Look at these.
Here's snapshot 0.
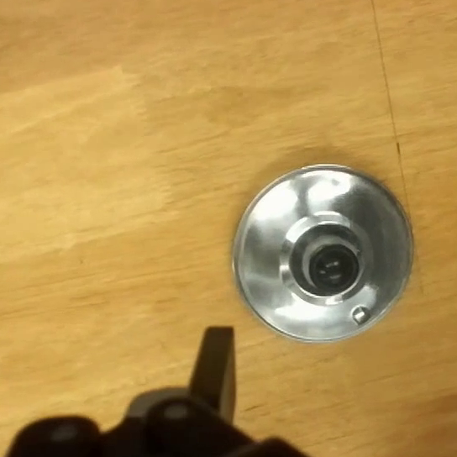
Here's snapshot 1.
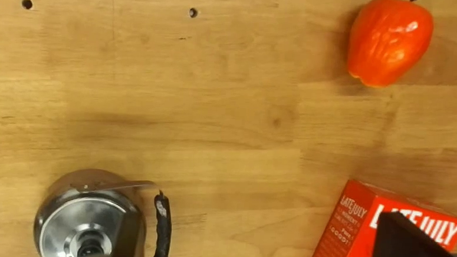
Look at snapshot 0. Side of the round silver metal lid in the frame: right.
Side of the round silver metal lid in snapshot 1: left.
